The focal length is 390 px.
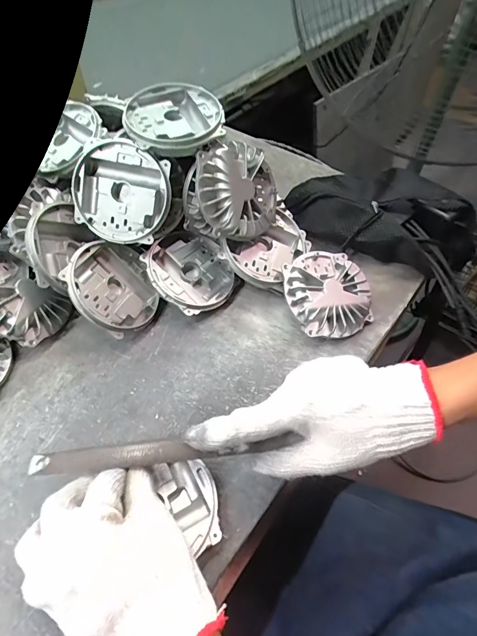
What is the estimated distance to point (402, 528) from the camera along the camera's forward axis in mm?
446

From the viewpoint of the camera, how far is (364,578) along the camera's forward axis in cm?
40.3

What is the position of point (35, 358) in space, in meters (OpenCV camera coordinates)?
(-0.231, 0.047, 0.447)

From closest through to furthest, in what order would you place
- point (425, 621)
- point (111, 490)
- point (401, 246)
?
point (111, 490) < point (425, 621) < point (401, 246)

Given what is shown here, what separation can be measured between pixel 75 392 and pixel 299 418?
254mm

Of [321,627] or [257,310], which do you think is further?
[257,310]

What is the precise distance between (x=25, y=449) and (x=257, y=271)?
12.10 inches

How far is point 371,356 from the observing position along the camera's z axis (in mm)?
457

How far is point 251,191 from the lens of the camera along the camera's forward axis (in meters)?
0.451

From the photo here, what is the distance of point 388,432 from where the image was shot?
11.31 inches

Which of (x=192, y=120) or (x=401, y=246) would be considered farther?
(x=401, y=246)

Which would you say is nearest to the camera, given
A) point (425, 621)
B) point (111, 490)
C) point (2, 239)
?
point (111, 490)

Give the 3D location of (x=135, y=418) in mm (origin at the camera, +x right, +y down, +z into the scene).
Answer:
(-105, 103, 403)

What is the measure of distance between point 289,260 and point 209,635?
37.4cm

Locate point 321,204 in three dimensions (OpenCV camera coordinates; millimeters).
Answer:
(114, -156, 542)

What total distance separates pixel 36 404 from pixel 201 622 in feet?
0.880

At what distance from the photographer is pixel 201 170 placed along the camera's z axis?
42.6cm

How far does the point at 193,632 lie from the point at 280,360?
26.2 cm

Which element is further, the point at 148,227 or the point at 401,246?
the point at 401,246

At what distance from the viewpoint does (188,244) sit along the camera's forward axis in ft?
1.642

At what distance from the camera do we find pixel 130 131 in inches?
16.55

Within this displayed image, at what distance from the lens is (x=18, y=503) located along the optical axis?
0.354 m

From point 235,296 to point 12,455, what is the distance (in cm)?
29.7
